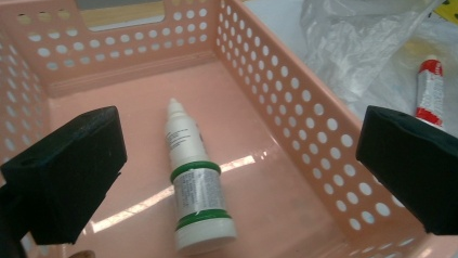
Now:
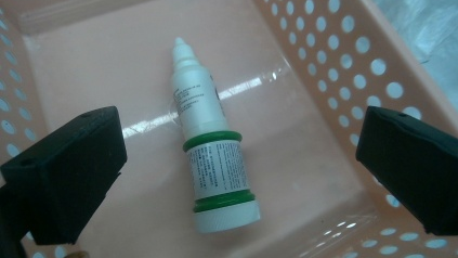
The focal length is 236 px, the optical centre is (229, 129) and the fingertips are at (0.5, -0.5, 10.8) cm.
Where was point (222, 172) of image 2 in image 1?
[202, 193]
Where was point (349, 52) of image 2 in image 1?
[310, 115]
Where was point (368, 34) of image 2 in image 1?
[321, 101]
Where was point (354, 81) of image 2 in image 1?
[318, 137]
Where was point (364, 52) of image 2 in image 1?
[320, 114]
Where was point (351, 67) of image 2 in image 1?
[314, 127]
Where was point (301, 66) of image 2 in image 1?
[278, 131]
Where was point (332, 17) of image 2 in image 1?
[295, 92]
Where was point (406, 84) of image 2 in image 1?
[353, 135]
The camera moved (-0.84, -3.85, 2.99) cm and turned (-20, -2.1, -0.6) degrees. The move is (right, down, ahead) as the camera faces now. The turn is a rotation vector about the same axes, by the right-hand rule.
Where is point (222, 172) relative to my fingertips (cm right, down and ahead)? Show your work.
In image 1: (202, 193)
Lens distortion: small
Corrected for the turn = (202, 193) rotated by (20, 2.1, 0.6) degrees = (211, 109)
Parallax in y = 109 - 172 = -63 px
Pixels from centre = 109 - 129 = -20 px
Depth = (focal length · move down - pixels from centre · move ahead) / parallax = (236 · (-3.85) - (-20) · 2.99) / (-63) = (-908.6 - (-59.8)) / (-63) = -848.8 / (-63) = 13.5 cm
Right of the camera = (x - centre x) · depth / focal length = (222 - 229) · 13.5 / 236 = -0.4 cm
Down from the camera = (y - centre y) · depth / focal length = (172 - 129) · 13.5 / 236 = 2.5 cm
From the fingertips = (right, down, depth) - fingertips = (-0.4, 2.5, 13.5) - (0.5, -0.5, 10.8) = (-0.9, 3.0, 2.7) cm
Between the fingers? no
